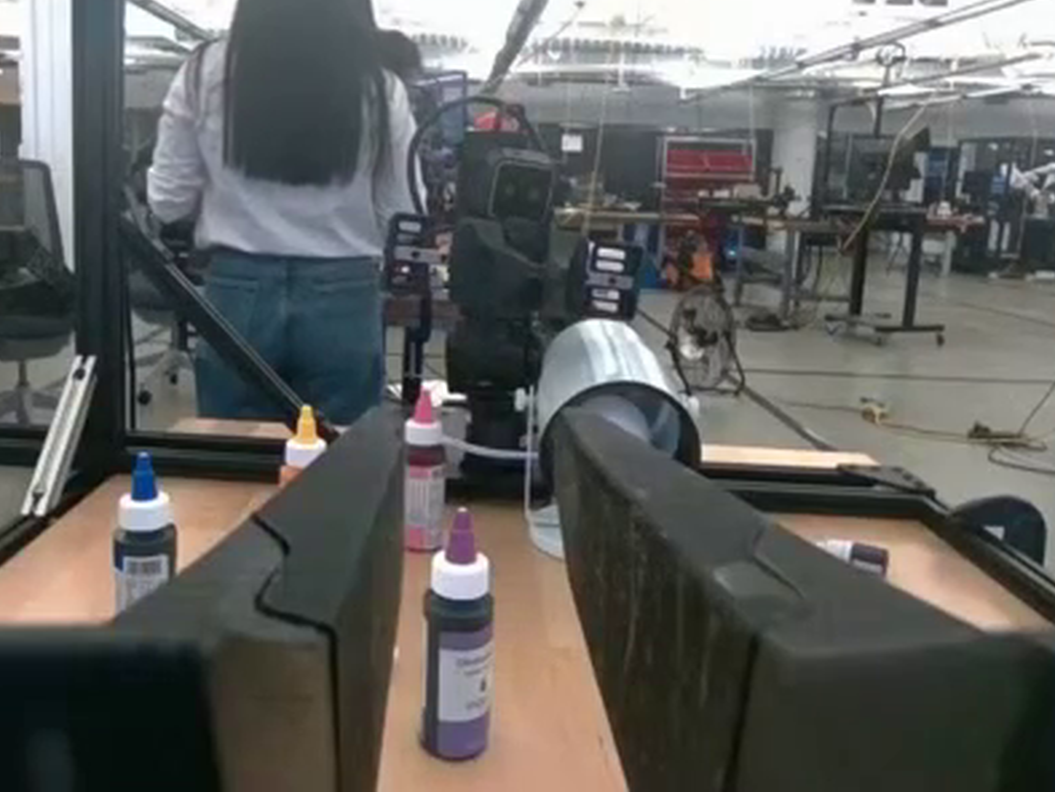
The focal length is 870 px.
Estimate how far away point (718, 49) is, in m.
4.795
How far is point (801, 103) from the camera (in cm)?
489.5
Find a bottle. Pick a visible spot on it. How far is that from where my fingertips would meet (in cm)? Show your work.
Where the fingertips would meet: at (493, 459), depth ~ 10.9 cm
Bottle: at (459, 595), depth ~ 41.1 cm
Forward = object depth - fingertip depth = 41.1 - 10.9 = 30.2 cm
Right of the fingertips ~ 1.3 cm
Down from the fingertips ~ 11.6 cm
Total distance = sqrt(forward**2 + right**2 + down**2) = sqrt(30.2**2 + 1.3**2 + 11.6**2) = 32.4 cm
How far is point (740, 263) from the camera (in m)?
4.837
